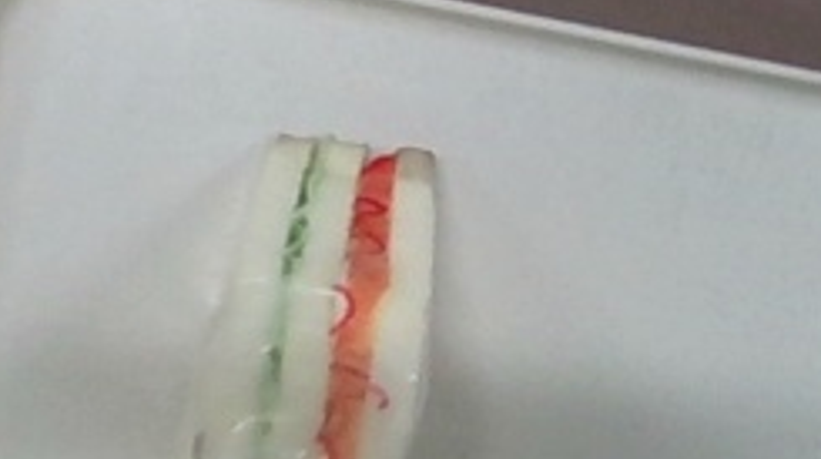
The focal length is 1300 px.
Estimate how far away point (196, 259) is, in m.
0.380
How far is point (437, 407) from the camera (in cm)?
38.3
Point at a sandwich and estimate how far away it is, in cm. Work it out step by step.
Position in the image: (313, 403)
Endpoints: (197, 375), (416, 421)
Apparent size = √((416 - 197)² + (421 - 375)²) = 224 px
Physical size ≈ 5.9 cm
Depth = focal length · physical size / apparent size = 1300 · 5.9 / 224 = 34.2 cm
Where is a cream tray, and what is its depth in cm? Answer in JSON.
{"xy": [789, 370], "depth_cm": 38.2}
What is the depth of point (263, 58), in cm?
37.8
